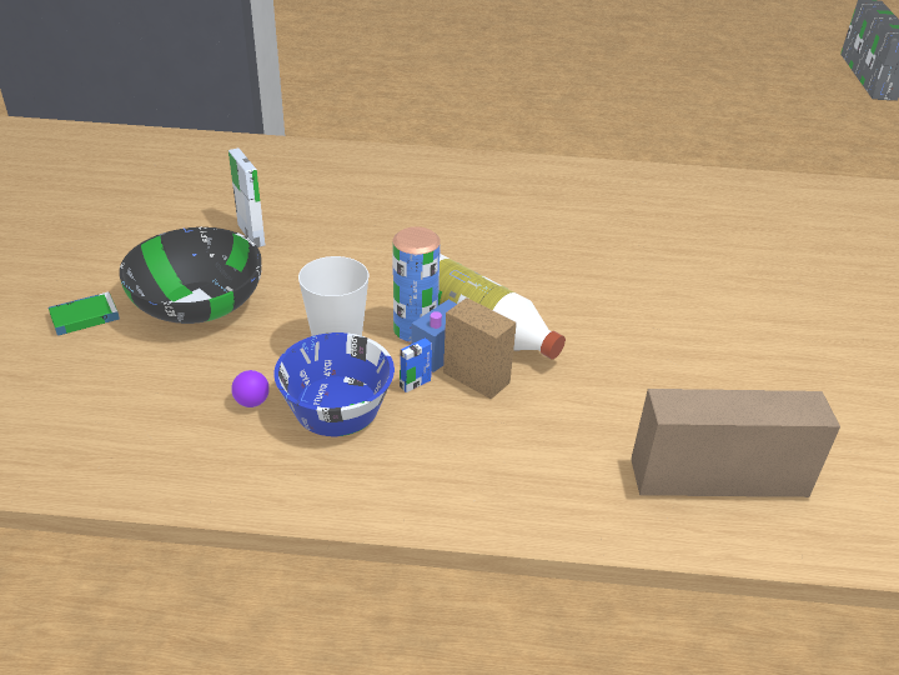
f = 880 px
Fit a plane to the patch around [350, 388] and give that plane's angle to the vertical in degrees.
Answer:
Approximately 90 deg.
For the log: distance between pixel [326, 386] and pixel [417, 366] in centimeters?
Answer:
Approximately 10 centimetres.
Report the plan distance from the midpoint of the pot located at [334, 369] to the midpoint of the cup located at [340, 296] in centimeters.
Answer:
Approximately 10 centimetres.
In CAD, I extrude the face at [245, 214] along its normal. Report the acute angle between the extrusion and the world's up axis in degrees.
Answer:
Approximately 90 deg.
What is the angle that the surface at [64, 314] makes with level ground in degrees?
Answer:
Approximately 0 deg.
